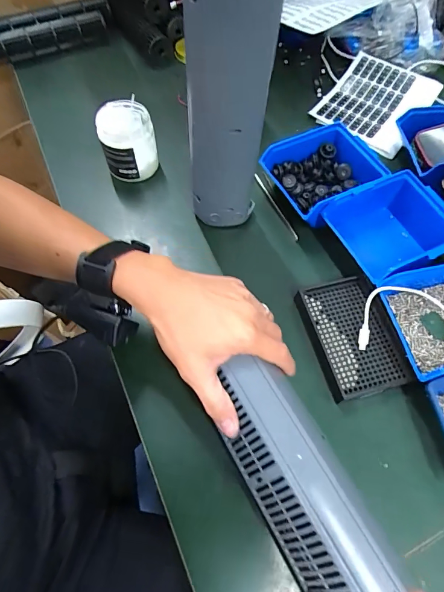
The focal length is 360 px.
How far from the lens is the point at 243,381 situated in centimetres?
32.7

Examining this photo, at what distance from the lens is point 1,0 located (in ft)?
2.125

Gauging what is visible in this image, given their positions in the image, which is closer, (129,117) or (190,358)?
(190,358)

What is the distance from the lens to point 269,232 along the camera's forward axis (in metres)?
0.518

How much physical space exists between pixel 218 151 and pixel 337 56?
0.360 metres

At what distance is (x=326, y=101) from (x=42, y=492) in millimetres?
720

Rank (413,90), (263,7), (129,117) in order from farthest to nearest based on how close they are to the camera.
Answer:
1. (413,90)
2. (129,117)
3. (263,7)

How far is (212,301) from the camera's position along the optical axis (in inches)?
12.83

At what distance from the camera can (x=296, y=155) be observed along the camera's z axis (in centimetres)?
52.8

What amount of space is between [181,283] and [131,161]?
0.270 metres

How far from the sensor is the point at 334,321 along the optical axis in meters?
0.434

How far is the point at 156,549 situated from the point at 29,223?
1.321ft

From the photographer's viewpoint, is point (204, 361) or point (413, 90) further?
point (413, 90)

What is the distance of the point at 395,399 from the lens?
40.1cm

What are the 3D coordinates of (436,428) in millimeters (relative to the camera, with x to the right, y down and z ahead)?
(230, 142, 388)

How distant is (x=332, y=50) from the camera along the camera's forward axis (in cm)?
67.9

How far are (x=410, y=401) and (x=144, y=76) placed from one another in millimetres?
702

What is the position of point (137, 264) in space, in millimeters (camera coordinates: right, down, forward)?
(-77, -29, 328)

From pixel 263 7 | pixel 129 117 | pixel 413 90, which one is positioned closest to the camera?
pixel 263 7

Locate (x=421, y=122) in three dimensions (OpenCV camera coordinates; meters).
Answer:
(0.299, -0.260, 0.543)

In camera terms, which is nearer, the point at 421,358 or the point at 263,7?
the point at 263,7

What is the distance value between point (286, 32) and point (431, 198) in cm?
44.9

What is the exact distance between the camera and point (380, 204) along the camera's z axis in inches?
20.41
